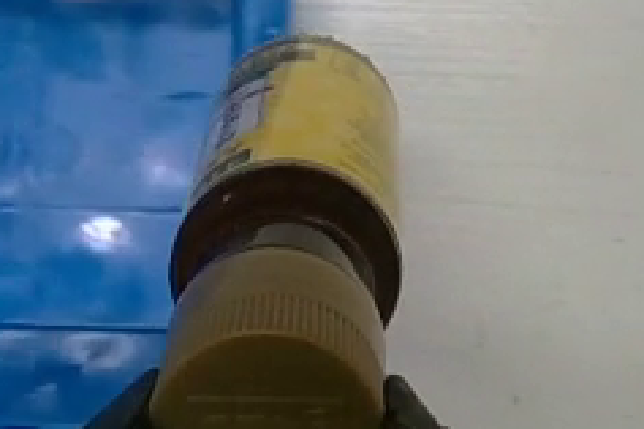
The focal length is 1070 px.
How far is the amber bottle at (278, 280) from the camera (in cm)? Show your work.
True size ≈ 3.7 cm
Edge pixels: (174, 265), (394, 298)
Size in the image = √((394 - 174)² + (298 - 265)²) = 222 px
Distance = focal length · true size / size in the image = 1070 · 3.7 / 222 = 17.8 cm
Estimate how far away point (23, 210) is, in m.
0.374
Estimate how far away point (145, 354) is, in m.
0.356
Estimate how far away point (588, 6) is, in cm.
36.8
